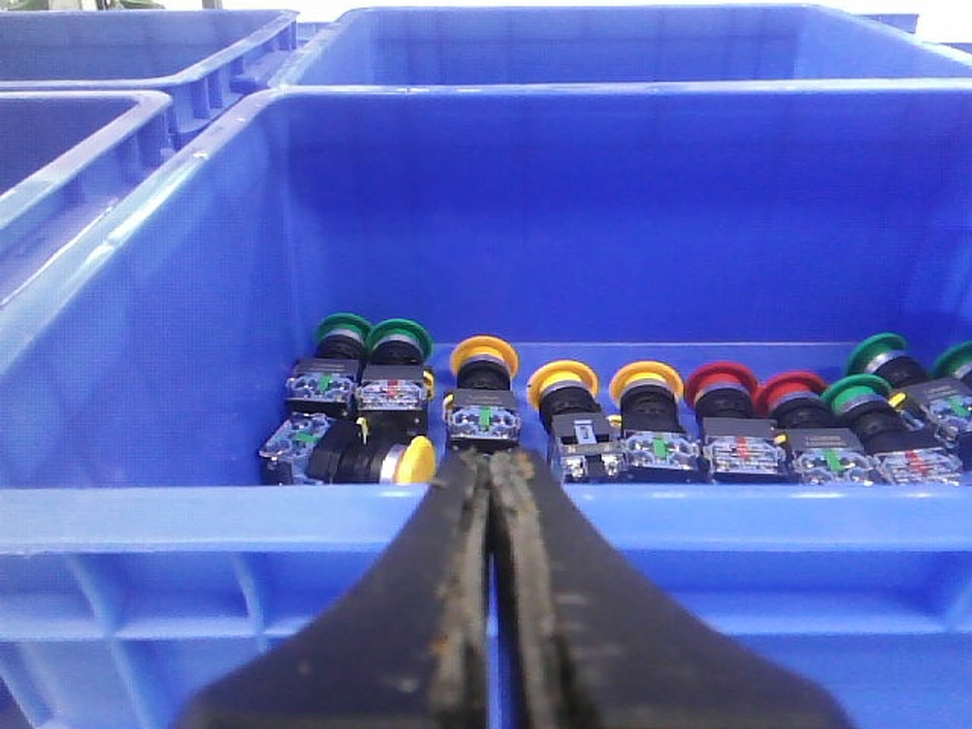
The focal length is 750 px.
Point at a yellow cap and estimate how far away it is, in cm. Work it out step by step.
Location: (565, 371)
Edge pixels: (527, 389), (594, 373)
Apparent span = sqrt((594 - 527)**2 + (389 - 373)**2) = 69 px
True span ~ 3.5 cm
Distance = focal length * true span / apparent span = 750 * 3.5 / 69 = 38.0 cm
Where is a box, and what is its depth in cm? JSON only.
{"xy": [687, 227], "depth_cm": 42.5}
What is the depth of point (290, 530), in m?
0.14
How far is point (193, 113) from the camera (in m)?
0.44
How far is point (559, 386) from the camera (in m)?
0.38
